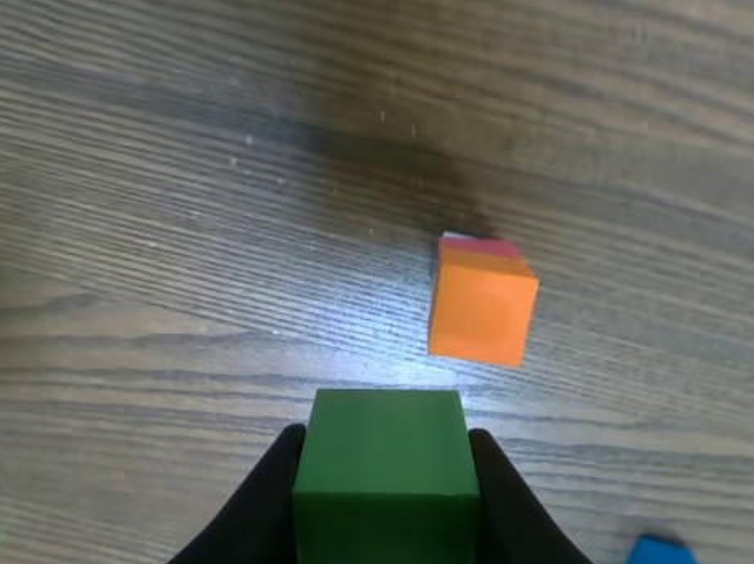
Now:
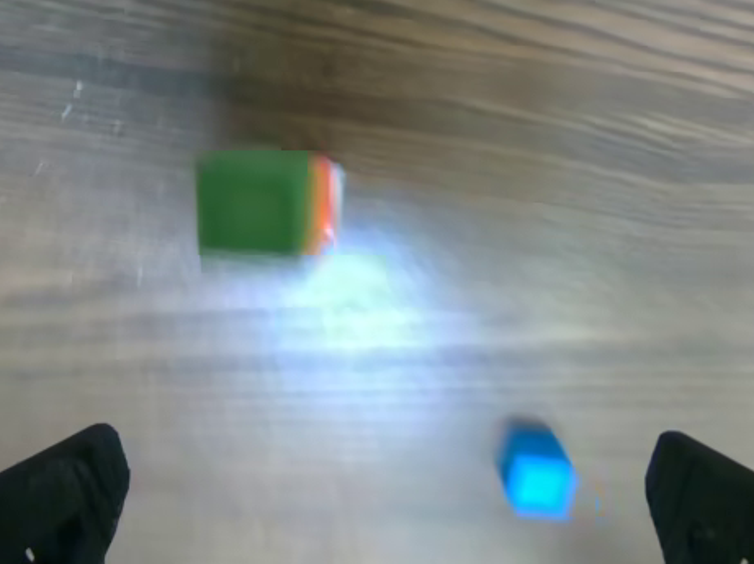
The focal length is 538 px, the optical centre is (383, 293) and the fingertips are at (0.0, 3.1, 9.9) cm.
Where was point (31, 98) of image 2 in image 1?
[200, 149]
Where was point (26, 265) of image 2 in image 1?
[164, 309]
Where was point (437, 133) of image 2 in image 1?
[609, 220]
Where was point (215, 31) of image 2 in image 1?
[397, 98]
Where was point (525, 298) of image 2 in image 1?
[678, 401]
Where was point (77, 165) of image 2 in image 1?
[232, 218]
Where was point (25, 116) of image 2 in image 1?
[190, 165]
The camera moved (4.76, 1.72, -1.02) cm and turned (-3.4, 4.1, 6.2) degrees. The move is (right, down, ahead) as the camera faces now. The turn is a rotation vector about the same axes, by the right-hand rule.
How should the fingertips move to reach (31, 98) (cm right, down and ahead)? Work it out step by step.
Match in image 1: (200, 149)
Lens distortion: small
Without the rotation = (200, 149) rotated by (3.4, -4.1, -6.2) degrees = (135, 133)
Disparity in x = 135 - 31 = 104 px
Pixels from centre = 135 - 383 = -248 px
Depth = (focal length × move right - pixels from centre × move ahead) / disparity = (538 × 4.76 - (-248) × (-1.02)) / 104 = (2560.88 - 252.96) / 104 = 2307.92 / 104 = 22.2 cm
Right of the camera ≈ -14.7 cm
Down from the camera ≈ -8.1 cm
From the fingertips = (right, down, depth) - fingertips = (-14.7, -8.1, 22.2) - (0.0, 3.1, 9.9) = (-14.7, -11.2, 12.3) cm
If I closed now, would that point be between the fingertips? no
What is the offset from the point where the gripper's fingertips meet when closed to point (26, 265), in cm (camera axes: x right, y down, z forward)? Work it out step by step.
Match in image 1: (164, 309)
Lens distortion: small
Without the rotation = (164, 309) rotated by (3.4, -4.1, -6.2) degrees = (119, 304)
Disparity in x = 119 - 26 = 93 px
Pixels from centre = 119 - 383 = -264 px
Depth = (focal length × move right - pixels from centre × move ahead) / disparity = (538 × 4.76 - (-264) × (-1.02)) / 93 = (2560.88 - 269.28) / 93 = 2291.6 / 93 = 24.6 cm
Right of the camera ≈ -16.5 cm
Down from the camera ≈ -1.3 cm
From the fingertips = (right, down, depth) - fingertips = (-16.5, -1.3, 24.6) - (0.0, 3.1, 9.9) = (-16.5, -4.4, 14.7) cm
If I closed now, would that point be between the fingertips? no
